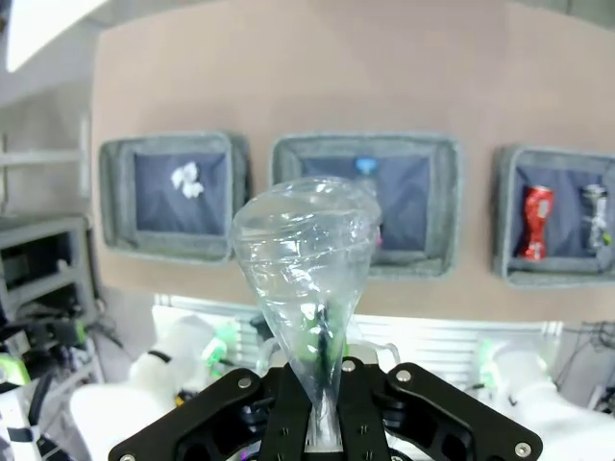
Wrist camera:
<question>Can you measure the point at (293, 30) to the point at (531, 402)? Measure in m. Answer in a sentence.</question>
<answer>The point at (531, 402) lies at a distance from the point at (293, 30) of about 0.832 m.</answer>
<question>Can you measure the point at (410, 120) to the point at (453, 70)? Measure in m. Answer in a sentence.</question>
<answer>The point at (453, 70) lies at a distance from the point at (410, 120) of about 0.120 m.</answer>
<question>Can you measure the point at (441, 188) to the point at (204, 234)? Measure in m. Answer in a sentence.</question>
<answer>The point at (204, 234) lies at a distance from the point at (441, 188) of about 0.437 m.</answer>
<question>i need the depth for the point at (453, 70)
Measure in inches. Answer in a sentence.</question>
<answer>The depth of the point at (453, 70) is 20.1 in.</answer>
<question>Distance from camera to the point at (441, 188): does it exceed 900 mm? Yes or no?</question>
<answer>No.</answer>
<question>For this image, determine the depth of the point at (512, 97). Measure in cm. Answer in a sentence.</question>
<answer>The camera sees the point at (512, 97) at a depth of 49.9 cm.</answer>
